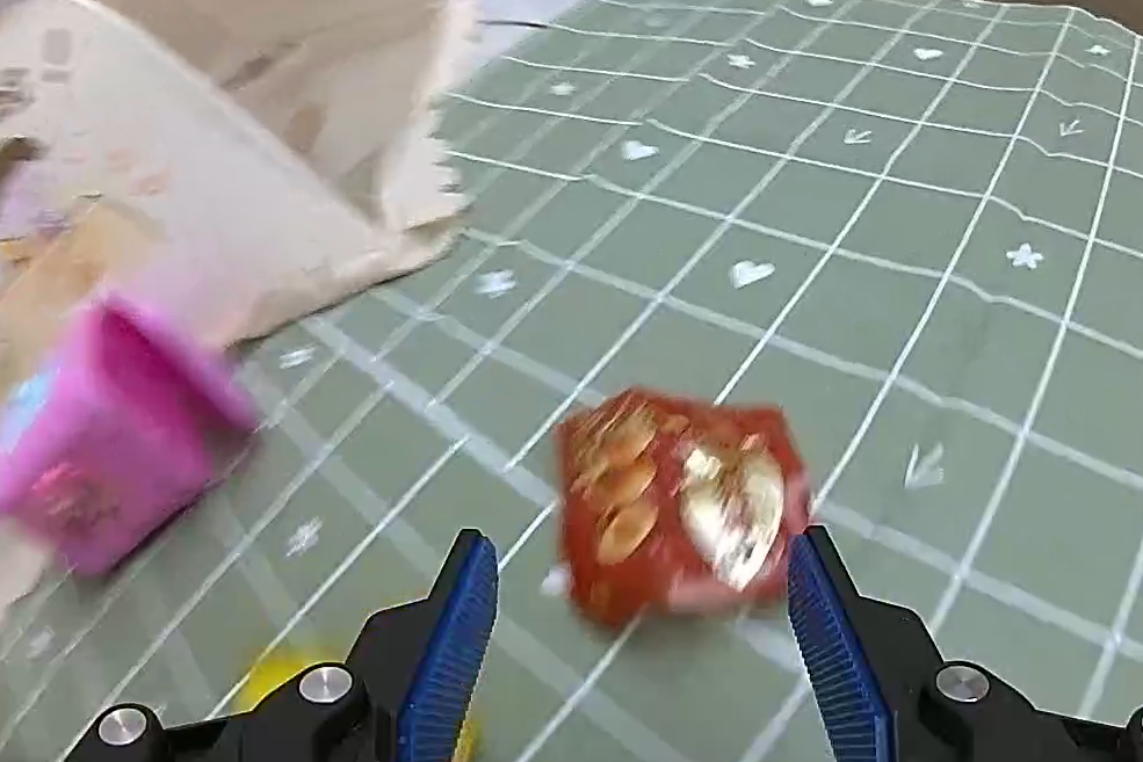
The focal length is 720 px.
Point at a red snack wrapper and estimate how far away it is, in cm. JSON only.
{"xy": [679, 506], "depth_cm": 18.4}
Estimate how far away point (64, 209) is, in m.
0.260
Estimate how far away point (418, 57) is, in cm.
49.1
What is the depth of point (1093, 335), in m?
0.208
